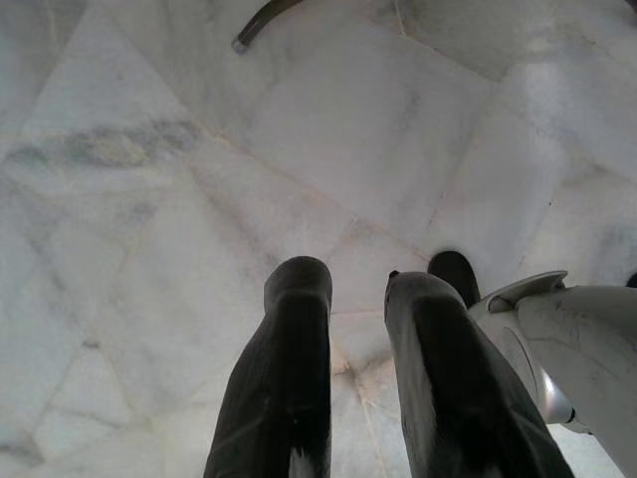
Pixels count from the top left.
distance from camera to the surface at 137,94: 69 centimetres.
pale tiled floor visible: Yes.
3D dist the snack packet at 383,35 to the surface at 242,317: No snack packet in this image.
